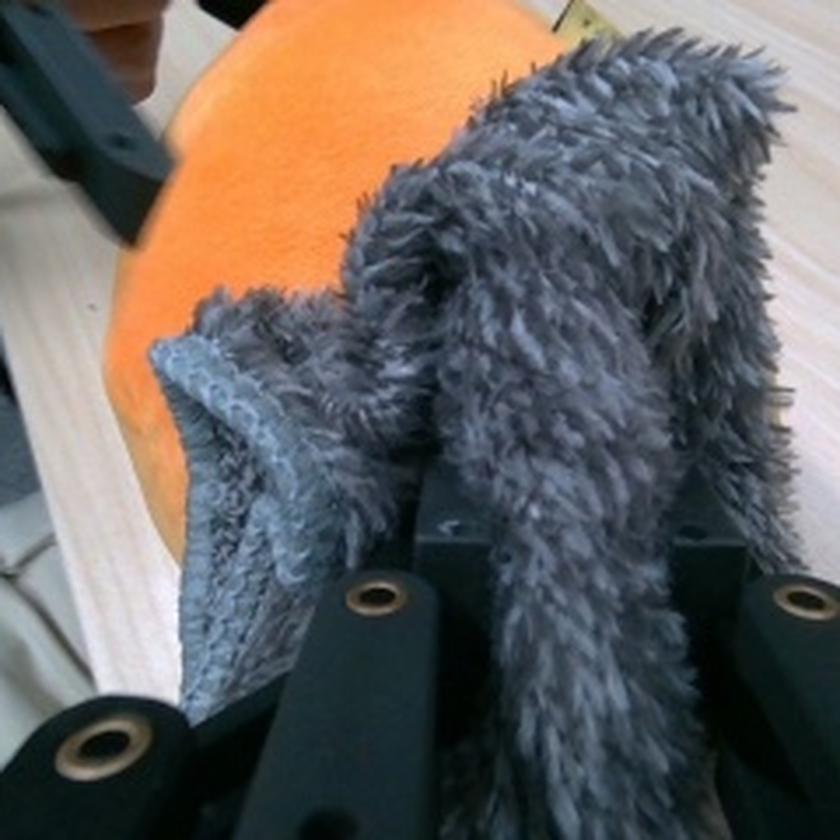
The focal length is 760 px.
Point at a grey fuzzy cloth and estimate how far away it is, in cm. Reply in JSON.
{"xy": [540, 337], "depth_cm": 7.6}
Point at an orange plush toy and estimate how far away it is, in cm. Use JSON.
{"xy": [344, 82], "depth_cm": 14.6}
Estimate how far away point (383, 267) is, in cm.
8.4
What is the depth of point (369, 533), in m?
0.084
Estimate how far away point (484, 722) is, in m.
0.073
